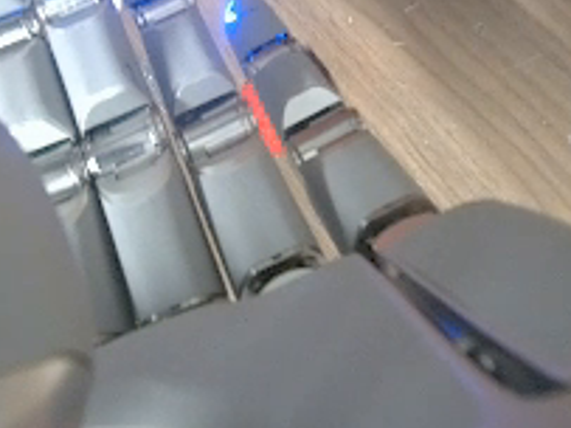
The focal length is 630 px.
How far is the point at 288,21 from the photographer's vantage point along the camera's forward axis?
0.953 feet

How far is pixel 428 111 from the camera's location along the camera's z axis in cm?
26.3

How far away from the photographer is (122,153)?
112 mm

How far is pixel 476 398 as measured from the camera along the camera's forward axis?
0.06 m

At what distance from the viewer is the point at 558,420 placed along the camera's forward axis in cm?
6.3

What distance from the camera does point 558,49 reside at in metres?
0.22

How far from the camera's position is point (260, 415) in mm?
62

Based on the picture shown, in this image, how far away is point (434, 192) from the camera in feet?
0.93

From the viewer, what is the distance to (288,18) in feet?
0.95
